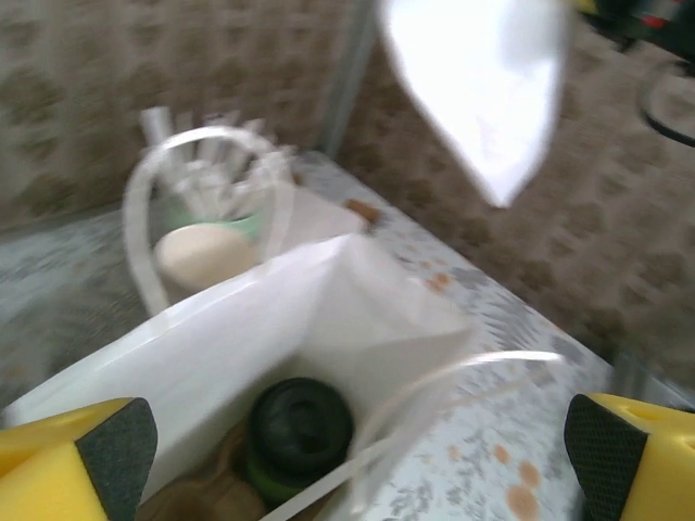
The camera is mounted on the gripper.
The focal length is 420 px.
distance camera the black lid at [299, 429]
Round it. 13 in.
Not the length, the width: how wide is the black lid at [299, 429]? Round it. 3 in.
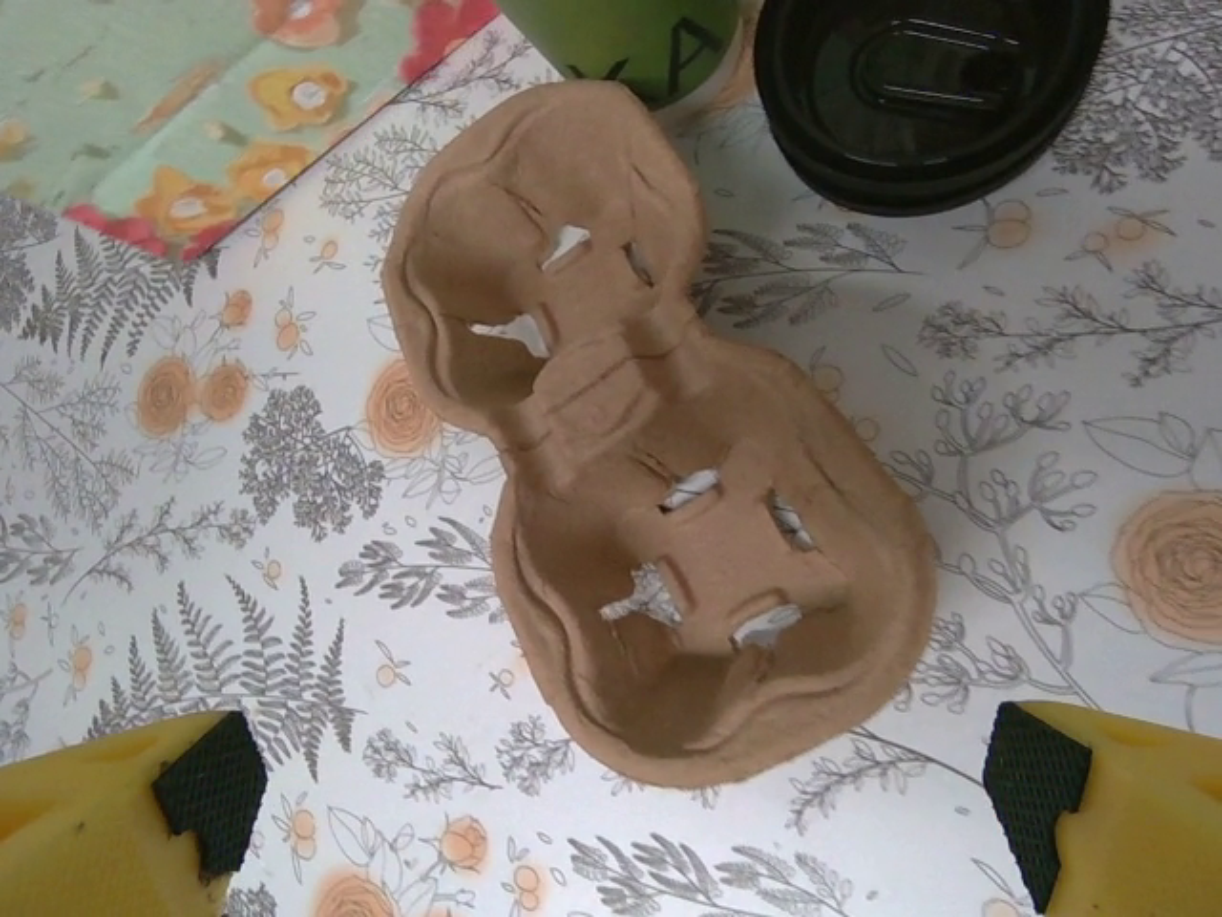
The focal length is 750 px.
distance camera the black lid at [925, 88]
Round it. 8 in.
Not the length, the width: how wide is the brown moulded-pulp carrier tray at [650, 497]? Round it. 4 in.
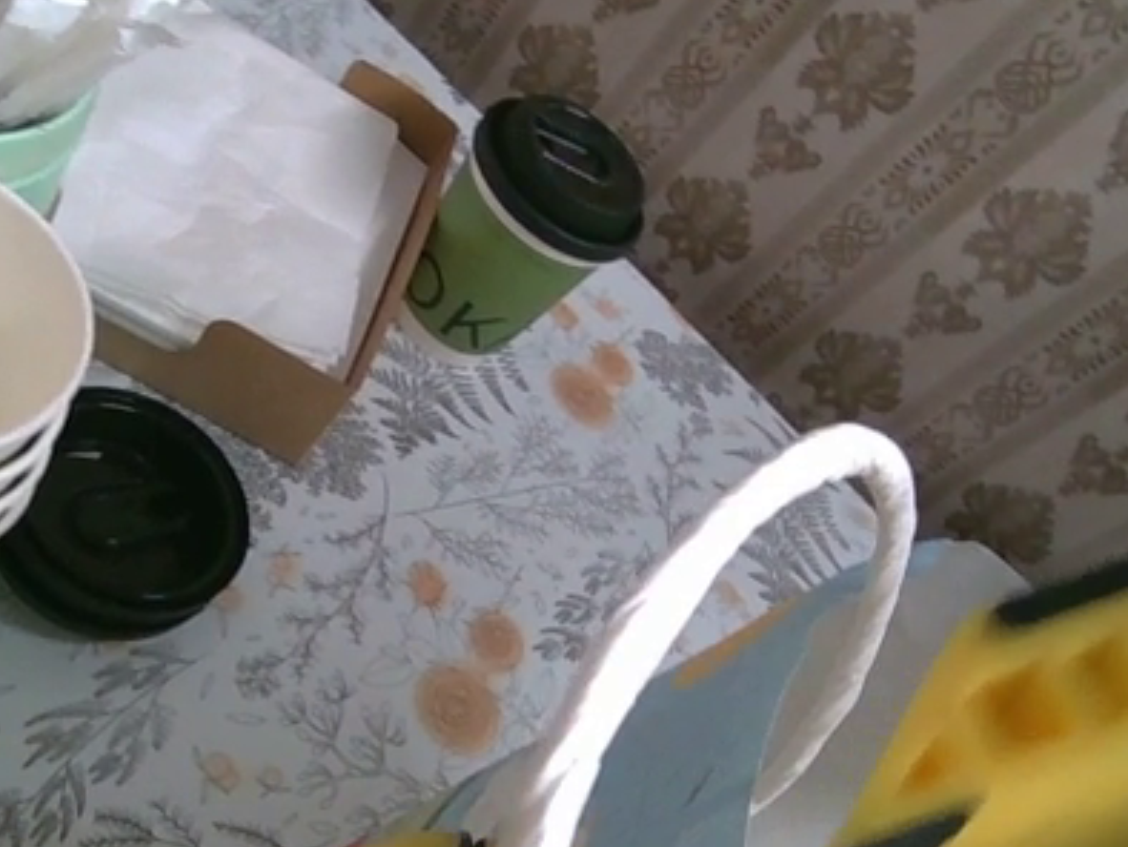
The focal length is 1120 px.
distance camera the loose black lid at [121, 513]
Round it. 16 in.
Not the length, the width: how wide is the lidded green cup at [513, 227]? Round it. 3 in.
